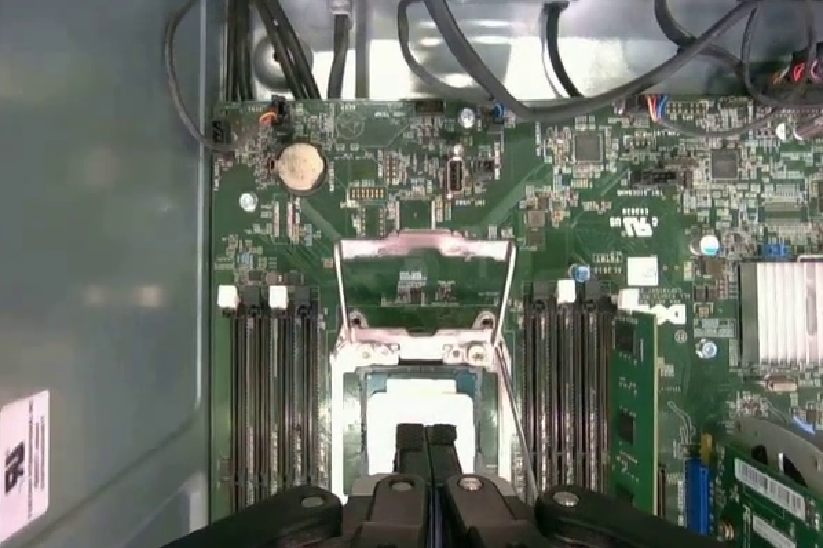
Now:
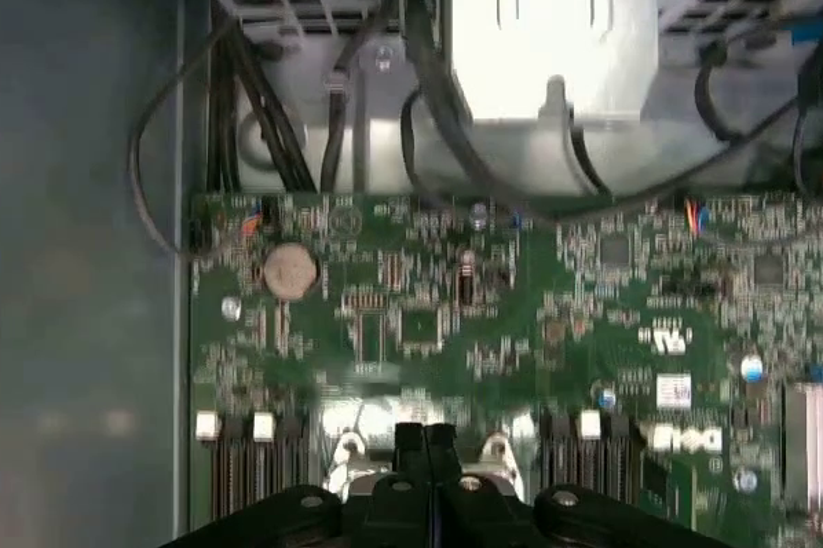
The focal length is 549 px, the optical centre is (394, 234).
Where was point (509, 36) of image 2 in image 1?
out of view
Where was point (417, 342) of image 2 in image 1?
[414, 229]
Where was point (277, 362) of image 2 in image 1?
[289, 250]
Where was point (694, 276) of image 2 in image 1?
[658, 168]
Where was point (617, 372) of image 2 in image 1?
[592, 255]
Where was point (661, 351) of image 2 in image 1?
[630, 235]
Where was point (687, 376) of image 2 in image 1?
[654, 259]
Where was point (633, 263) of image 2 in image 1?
[604, 158]
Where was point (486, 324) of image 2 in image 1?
[475, 212]
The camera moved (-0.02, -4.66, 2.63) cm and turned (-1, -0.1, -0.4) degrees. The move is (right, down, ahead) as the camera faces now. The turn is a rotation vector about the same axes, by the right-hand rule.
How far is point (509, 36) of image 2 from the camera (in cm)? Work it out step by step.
In image 1: out of view, so can't triangulate
Depth by eye ≈ 12.7 cm
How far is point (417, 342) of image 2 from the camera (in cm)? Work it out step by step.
In image 1: (414, 229)
Lens distortion: small
Without the rotation = (414, 229) rotated by (1, 0.1, 0.4) degrees = (415, 220)
Disparity in y = 220 - 342 = -122 px
Pixels from centre = 220 - 234 = -14 px
Depth = (focal length * move down - pixels from centre * move ahead) / disparity = (549 * (-4.66) - (-14) * 2.63) / (-122) = (-2558.34 - (-36.82)) / (-122) = -2521.52 / (-122) = 20.7 cm
